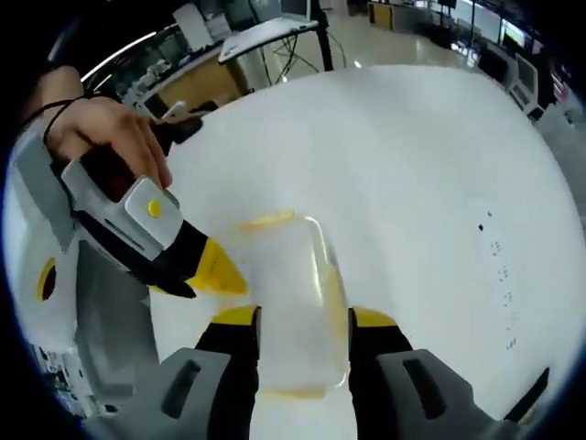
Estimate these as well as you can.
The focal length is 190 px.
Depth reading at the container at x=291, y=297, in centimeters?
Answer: about 22.5 cm
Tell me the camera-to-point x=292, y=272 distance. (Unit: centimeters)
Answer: about 23.6 cm
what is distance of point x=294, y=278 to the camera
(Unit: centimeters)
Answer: about 23.3 cm
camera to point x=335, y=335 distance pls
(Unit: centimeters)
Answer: about 19.7 cm
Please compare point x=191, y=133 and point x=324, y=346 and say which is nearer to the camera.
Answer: point x=324, y=346
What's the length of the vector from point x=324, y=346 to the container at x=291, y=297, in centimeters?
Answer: about 7.4 cm
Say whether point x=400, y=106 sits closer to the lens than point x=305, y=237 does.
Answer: no
